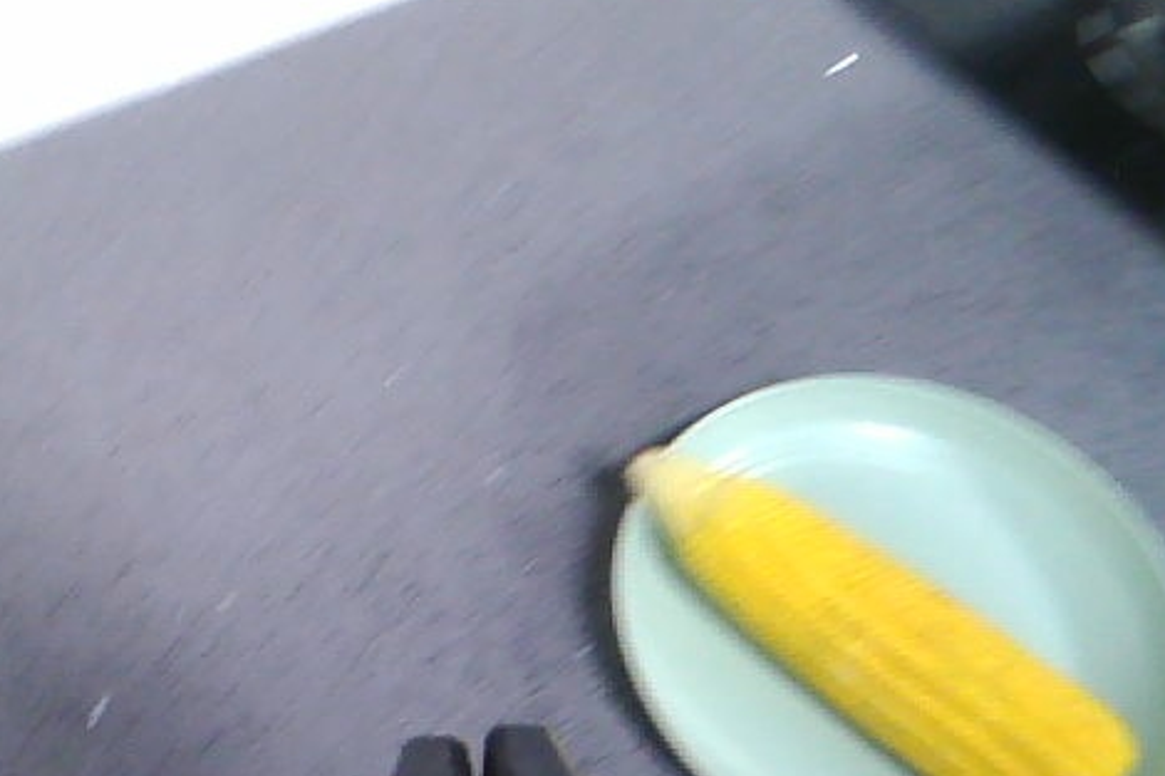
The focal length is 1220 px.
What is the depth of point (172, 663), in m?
0.414
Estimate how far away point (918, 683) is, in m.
0.374
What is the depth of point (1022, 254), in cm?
55.5
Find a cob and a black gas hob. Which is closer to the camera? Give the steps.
Cob: pixel (1002, 732), depth: about 36.6 cm
Black gas hob: pixel (1151, 68), depth: about 61.4 cm
Compare the depths: 36.6 < 61.4
Closer: cob
